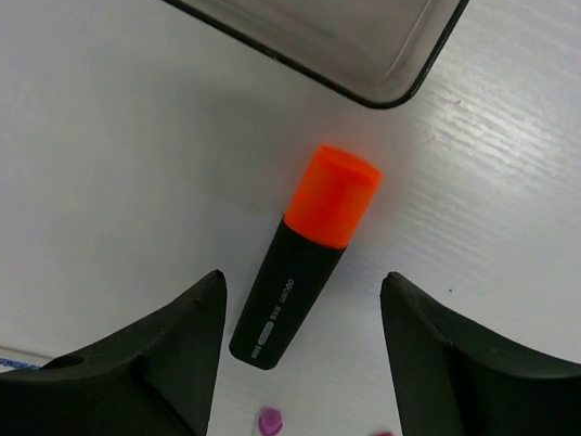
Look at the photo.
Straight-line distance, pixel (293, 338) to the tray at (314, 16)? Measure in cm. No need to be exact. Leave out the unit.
14

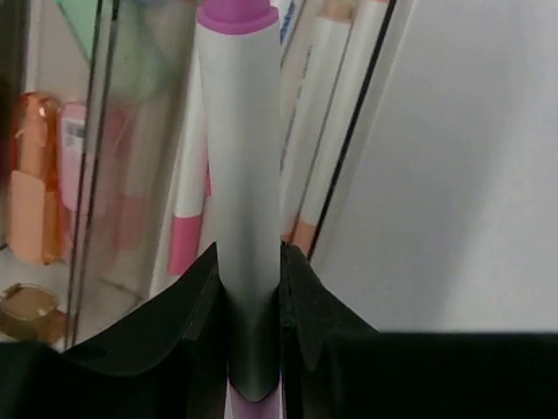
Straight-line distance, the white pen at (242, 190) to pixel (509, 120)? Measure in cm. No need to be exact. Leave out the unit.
13

